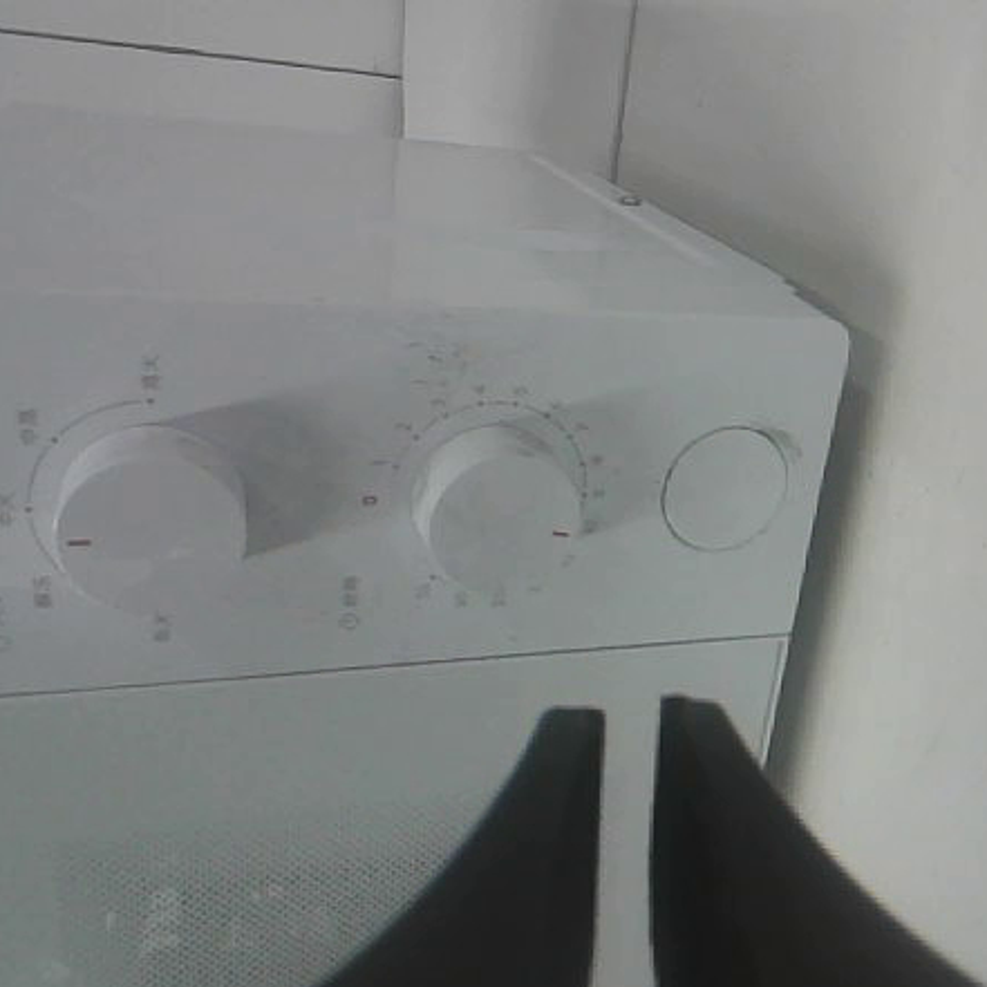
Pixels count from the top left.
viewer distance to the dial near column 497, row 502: 25 centimetres
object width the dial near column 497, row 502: 4 centimetres
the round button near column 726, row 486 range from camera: 29 centimetres
